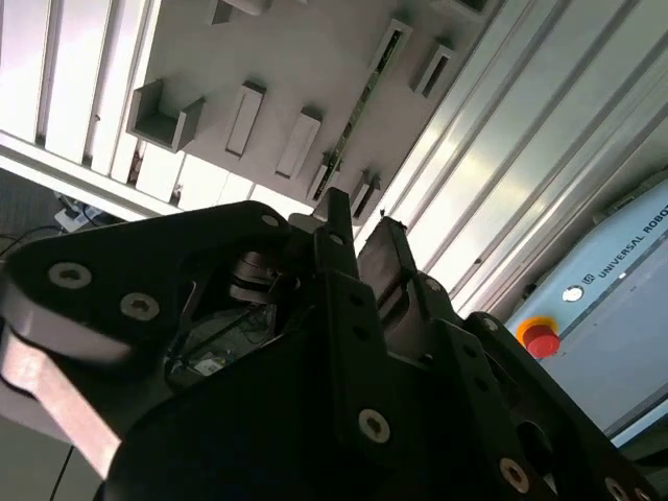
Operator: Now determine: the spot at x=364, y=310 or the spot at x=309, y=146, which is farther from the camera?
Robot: The spot at x=309, y=146
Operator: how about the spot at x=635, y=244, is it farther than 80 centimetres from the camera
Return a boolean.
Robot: False
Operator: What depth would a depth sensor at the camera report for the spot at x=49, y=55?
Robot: About 31.3 centimetres
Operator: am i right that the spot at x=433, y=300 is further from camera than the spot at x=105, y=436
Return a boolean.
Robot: True
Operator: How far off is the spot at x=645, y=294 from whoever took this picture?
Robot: About 36.3 centimetres
